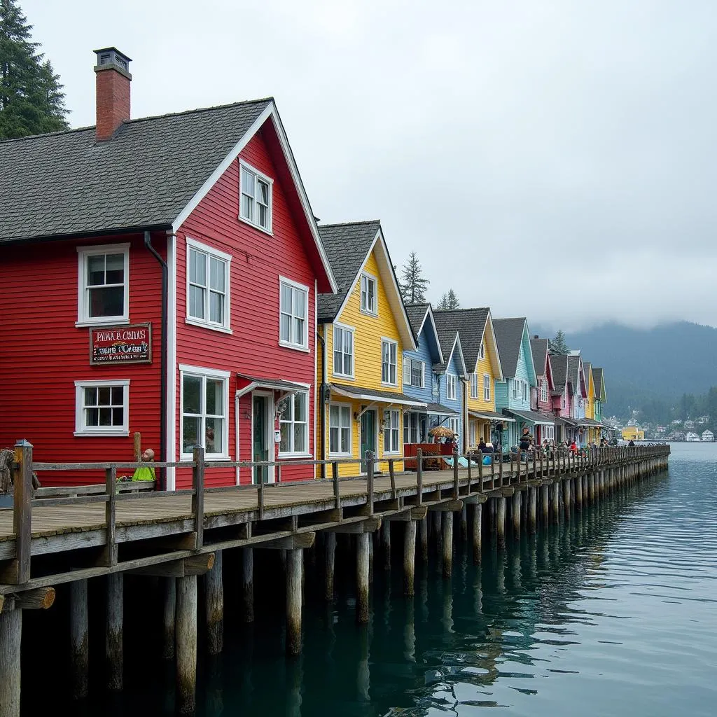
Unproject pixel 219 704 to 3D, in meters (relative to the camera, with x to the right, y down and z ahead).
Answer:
(-2.09, 5.21, 13.41)

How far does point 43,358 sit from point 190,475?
14.3 ft

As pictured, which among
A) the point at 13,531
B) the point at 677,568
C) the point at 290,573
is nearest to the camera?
the point at 13,531

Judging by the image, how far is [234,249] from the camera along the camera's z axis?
22547mm

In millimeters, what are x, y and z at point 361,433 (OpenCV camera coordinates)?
(120, 2837, 33906)

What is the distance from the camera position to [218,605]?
591 inches

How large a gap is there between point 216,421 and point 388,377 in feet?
52.1

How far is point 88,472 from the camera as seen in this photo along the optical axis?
19766 mm

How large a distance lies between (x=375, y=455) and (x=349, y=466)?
2988mm

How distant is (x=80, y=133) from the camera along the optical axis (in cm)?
2500

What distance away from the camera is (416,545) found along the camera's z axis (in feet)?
98.5

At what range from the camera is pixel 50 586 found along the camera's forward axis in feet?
32.4

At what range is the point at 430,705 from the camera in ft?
45.6

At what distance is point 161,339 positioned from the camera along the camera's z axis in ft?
63.9

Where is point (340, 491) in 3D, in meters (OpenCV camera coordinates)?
(-0.39, 2.91, 19.52)

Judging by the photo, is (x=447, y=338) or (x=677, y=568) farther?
(x=447, y=338)

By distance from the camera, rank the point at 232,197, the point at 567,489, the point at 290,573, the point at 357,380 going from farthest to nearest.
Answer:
the point at 567,489 > the point at 357,380 > the point at 232,197 > the point at 290,573

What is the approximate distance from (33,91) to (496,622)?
4474 centimetres

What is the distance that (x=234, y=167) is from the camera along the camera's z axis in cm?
2252

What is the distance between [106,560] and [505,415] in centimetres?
5119

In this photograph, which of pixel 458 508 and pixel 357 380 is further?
pixel 357 380

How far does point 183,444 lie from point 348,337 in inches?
529

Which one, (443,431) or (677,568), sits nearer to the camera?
(677,568)
